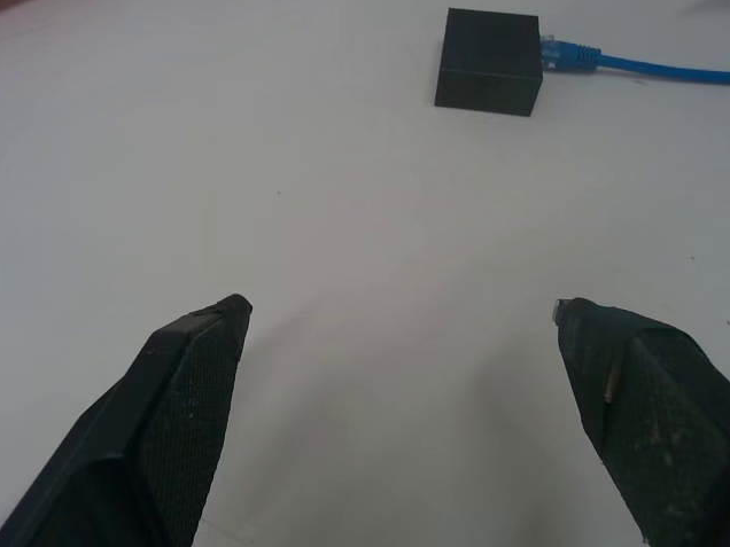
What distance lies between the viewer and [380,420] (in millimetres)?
125

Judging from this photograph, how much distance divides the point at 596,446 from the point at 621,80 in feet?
0.65

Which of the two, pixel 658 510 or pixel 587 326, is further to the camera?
pixel 587 326

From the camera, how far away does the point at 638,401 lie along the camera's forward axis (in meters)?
0.07

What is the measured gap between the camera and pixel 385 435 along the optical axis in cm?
12.3

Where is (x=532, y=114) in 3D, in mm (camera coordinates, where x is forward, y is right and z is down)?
(203, 75, -72)

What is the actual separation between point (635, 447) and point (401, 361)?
7.4 cm

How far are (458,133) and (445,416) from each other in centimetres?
12.5

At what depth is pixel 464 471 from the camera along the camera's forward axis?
0.12 m

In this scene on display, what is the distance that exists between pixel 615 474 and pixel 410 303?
82 mm

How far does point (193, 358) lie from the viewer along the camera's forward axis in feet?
0.24

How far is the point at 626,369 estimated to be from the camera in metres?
0.07

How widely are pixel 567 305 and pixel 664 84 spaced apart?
0.18 m

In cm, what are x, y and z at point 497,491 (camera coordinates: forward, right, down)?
(10.9, 3.2, 5.3)

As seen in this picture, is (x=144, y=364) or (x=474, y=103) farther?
(x=474, y=103)

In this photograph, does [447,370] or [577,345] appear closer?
[577,345]

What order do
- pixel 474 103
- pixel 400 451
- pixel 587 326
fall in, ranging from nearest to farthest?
pixel 587 326
pixel 400 451
pixel 474 103

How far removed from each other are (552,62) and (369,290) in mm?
151

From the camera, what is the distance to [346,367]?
134 millimetres

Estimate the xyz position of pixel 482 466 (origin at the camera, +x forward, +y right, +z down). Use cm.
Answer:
(11.5, 3.0, 4.9)

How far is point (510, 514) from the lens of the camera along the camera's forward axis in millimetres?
103

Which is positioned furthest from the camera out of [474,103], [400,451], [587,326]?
[474,103]

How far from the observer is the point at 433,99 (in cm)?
21.1
